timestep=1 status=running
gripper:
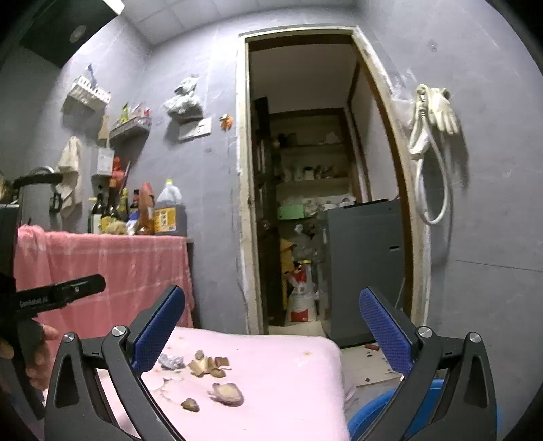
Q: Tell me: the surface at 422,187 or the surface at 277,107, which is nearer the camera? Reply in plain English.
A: the surface at 422,187
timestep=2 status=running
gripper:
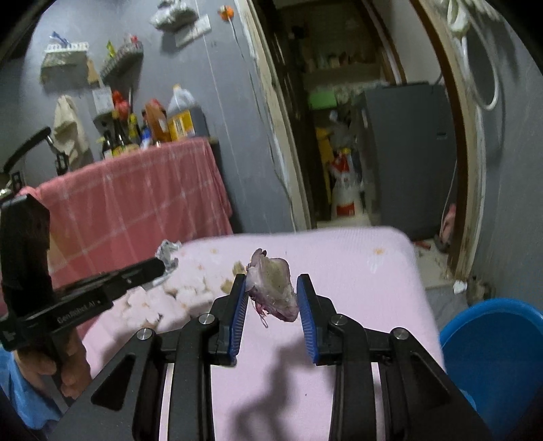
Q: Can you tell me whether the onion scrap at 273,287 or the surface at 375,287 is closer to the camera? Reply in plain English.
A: The closer one is the onion scrap at 273,287.
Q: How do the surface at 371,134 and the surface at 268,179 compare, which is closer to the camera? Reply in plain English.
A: It's the surface at 268,179.
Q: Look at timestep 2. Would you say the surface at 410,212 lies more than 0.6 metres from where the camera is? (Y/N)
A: Y
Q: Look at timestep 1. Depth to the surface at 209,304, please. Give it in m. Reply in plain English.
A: Approximately 0.804 metres.
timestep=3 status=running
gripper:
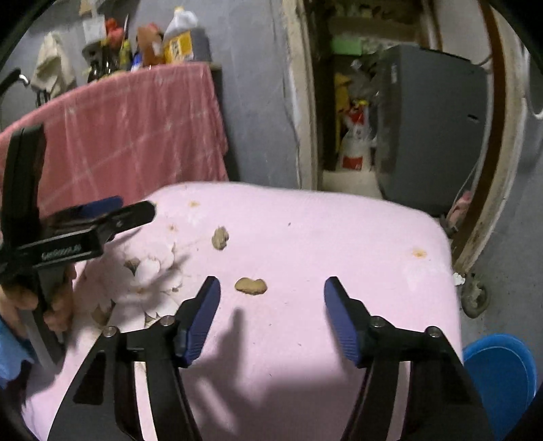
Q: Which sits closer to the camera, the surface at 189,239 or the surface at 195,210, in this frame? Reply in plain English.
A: The surface at 189,239.
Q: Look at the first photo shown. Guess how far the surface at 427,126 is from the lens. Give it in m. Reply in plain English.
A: Looks like 0.542 metres.
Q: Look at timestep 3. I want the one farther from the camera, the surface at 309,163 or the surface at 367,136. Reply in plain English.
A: The surface at 367,136.
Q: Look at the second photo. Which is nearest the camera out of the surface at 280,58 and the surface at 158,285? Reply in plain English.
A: the surface at 158,285
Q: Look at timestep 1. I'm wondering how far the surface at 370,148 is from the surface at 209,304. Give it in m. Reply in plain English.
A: Looks like 1.681 metres.
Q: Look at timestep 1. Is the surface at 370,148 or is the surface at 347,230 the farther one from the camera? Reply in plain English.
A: The surface at 370,148 sits farther back.
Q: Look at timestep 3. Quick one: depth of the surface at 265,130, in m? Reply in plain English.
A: It's 0.584 metres away.
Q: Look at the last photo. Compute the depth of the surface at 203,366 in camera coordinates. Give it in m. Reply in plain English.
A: About 0.109 metres from the camera.
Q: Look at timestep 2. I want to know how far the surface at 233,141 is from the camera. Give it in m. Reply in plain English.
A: It's roughly 0.691 metres from the lens.
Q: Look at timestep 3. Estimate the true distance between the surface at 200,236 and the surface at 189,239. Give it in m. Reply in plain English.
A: That's roughly 0.013 metres.
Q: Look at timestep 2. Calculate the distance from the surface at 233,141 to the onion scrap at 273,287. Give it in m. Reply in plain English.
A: It comes to 0.685 metres.
